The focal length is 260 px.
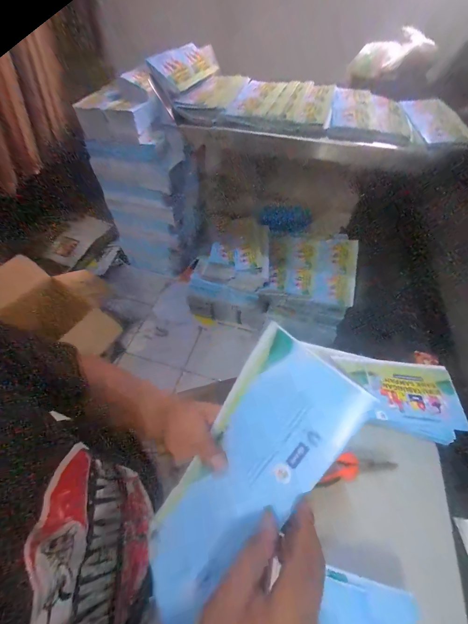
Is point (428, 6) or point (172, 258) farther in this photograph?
point (172, 258)

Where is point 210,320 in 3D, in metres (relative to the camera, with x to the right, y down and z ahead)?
(-0.121, 0.043, 1.367)

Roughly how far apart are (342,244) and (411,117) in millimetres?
495

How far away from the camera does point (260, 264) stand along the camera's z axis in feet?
3.429

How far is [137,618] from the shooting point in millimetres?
351

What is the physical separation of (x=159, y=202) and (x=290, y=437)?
1.287 metres

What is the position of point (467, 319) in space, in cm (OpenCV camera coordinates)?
(61.7, 1.9, 69.2)

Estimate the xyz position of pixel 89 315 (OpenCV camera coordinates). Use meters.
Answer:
(-0.606, 0.013, 1.096)

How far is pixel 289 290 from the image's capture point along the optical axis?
1120mm

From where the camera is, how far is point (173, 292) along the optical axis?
1322 mm

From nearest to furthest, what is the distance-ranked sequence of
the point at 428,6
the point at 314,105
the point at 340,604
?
the point at 340,604 < the point at 314,105 < the point at 428,6

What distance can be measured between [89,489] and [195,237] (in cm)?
125.1

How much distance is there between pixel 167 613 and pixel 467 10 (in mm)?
1639

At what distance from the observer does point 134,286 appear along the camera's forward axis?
4.861 feet

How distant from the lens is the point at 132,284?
1.475 meters

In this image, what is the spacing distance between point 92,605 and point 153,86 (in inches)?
45.49

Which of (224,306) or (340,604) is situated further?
(224,306)

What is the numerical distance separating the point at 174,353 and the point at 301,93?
1.202m

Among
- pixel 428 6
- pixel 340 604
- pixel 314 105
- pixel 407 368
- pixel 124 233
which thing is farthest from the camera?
pixel 124 233

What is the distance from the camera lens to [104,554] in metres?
0.312

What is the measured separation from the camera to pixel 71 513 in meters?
0.262

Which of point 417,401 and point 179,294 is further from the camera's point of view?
point 179,294

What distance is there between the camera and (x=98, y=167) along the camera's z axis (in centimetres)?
117.2
